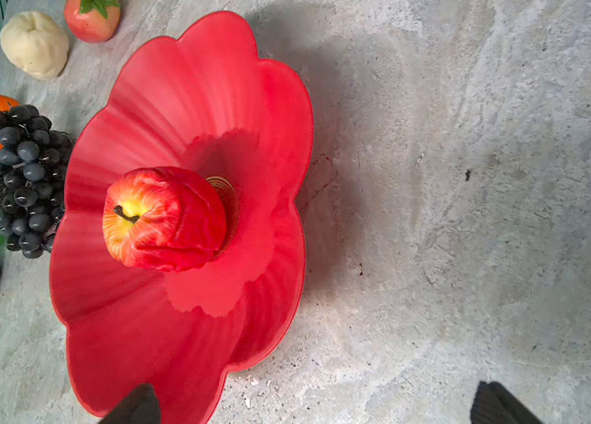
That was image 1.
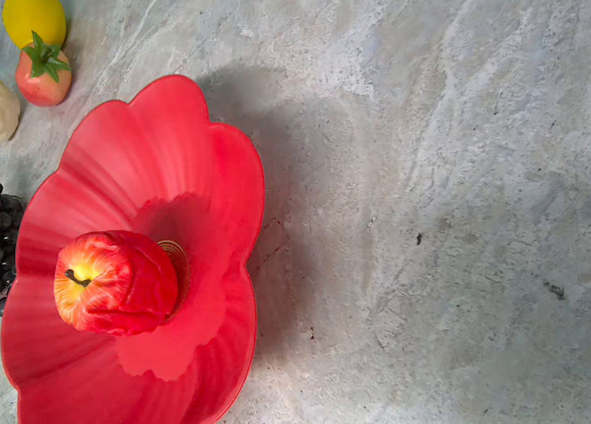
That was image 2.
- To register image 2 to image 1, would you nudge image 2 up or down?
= up
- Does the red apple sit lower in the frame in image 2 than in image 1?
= yes
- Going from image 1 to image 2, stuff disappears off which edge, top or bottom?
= bottom
